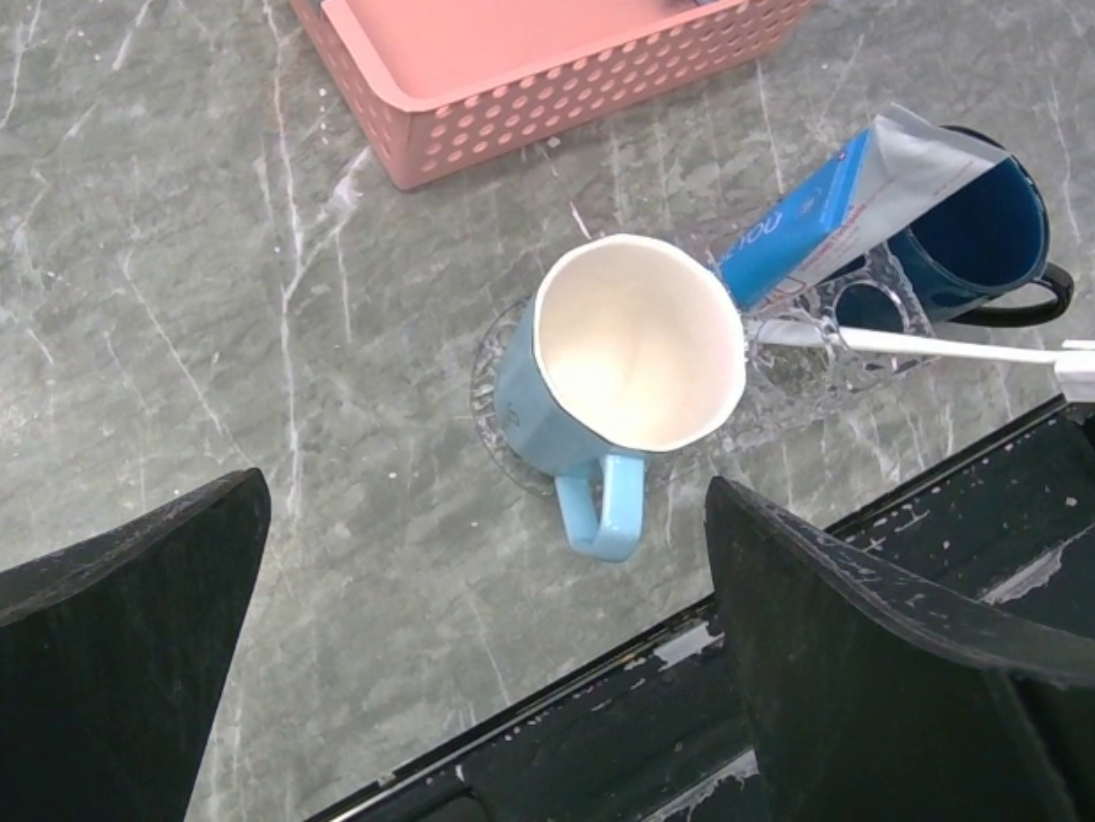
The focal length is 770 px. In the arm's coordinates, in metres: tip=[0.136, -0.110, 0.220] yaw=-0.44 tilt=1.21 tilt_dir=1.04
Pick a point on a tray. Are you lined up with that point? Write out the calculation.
Tray: pixel (468, 103)
Where the gripper would land if it went straight down: (386, 579)
Offset right in the image ≈ 0.016 m
Offset up in the image ≈ 0.202 m
Image right, in the arm's axes = (cos(yaw), sin(yaw)) = (cos(-0.44), sin(-0.44)) = (0.905, -0.426)
Image up, in the arm's axes = (-sin(yaw), cos(yaw)) = (0.426, 0.905)
Move = offset right × image right + offset up × image up = 0.016 × (0.905, -0.426) + 0.202 × (0.426, 0.905) = (0.101, 0.176) m
Target = tip + move = (0.136, -0.110) + (0.101, 0.176) = (0.237, 0.066) m
Distance to move = √(0.101² + 0.176²) = 0.203 m
Lined up (within 0.02 m)? 0.203 ≥ 0.02, so no
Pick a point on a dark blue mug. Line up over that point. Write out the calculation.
Dark blue mug: pixel (968, 250)
Where the gripper would land if it went straight down: (386, 579)
Offset right in the image ≈ 0.297 m
Offset up in the image ≈ 0.180 m
Image right, in the arm's axes = (cos(yaw), sin(yaw)) = (cos(-0.44), sin(-0.44)) = (0.905, -0.426)
Image up, in the arm's axes = (-sin(yaw), cos(yaw)) = (0.426, 0.905)
Move = offset right × image right + offset up × image up = 0.297 × (0.905, -0.426) + 0.180 × (0.426, 0.905) = (0.345, 0.036) m
Target = tip + move = (0.136, -0.110) + (0.345, 0.036) = (0.481, -0.074) m
Distance to move = √(0.345² + 0.036²) = 0.347 m
Lined up to begin with (within 0.02 m)? 0.347 ≥ 0.02, so no
